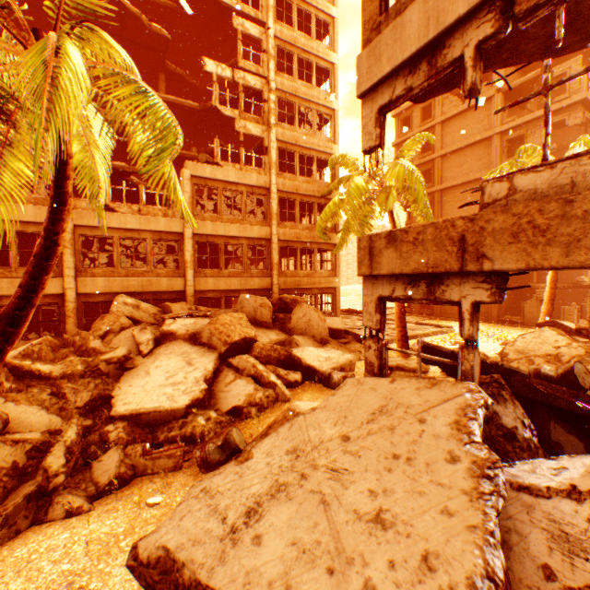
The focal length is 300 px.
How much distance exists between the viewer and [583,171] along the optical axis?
2684 millimetres

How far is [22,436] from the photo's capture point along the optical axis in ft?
19.3

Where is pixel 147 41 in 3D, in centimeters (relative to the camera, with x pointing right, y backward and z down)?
(-908, -1822, -1563)

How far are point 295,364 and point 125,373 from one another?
5265 millimetres

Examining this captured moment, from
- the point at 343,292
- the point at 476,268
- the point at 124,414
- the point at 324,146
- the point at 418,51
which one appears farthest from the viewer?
the point at 343,292

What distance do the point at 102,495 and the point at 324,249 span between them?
55.9 feet

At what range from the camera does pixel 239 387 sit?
8.41 metres

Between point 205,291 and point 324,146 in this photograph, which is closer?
point 205,291

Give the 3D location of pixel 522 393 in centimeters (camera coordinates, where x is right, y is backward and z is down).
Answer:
(382, -495, 165)

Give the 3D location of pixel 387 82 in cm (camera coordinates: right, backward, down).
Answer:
(143, -454, -327)

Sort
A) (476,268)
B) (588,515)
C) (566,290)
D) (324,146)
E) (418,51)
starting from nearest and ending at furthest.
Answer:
(588,515) < (476,268) < (418,51) < (324,146) < (566,290)

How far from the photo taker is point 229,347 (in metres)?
9.82

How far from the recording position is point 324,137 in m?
19.8

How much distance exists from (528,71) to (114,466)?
37956 millimetres

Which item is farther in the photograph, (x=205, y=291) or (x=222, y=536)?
(x=205, y=291)

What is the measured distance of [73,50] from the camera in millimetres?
3307

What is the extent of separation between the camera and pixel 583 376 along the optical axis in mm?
5574

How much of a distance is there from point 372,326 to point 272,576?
3629 mm

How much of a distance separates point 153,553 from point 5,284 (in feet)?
47.1

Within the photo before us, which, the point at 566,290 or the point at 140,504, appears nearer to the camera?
the point at 140,504

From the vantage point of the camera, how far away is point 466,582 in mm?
1640

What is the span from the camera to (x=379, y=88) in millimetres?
4684

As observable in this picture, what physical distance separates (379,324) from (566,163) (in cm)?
297
